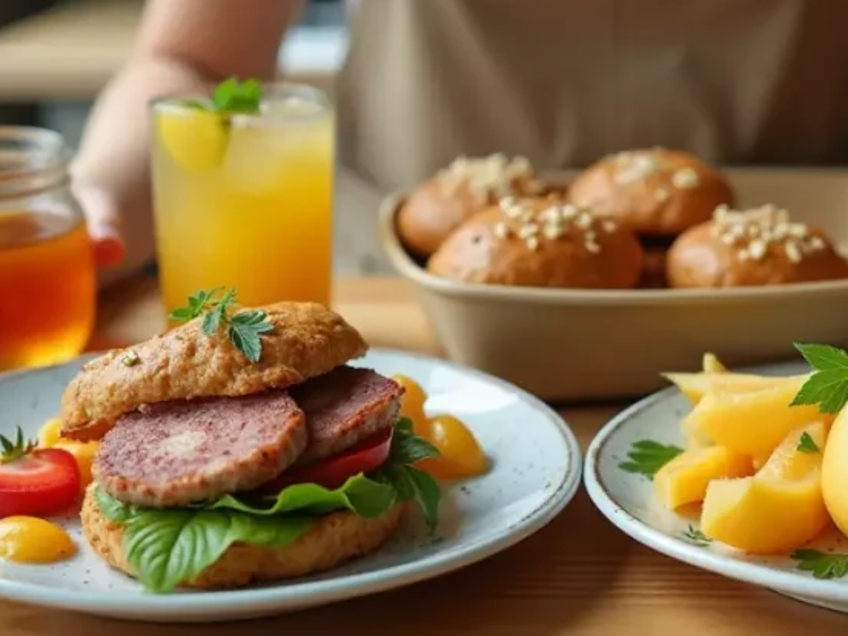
the beige serving dish at x=732, y=320 z-depth:
97.4 cm
the sliced sausage at x=200, y=449 camera range:
79.6 cm
est. distance the beige serving dish at x=732, y=320 to the sandwich at x=243, y=447:
25.7 cm
the ceramic plate at x=85, y=583 depth value:
79.0 cm
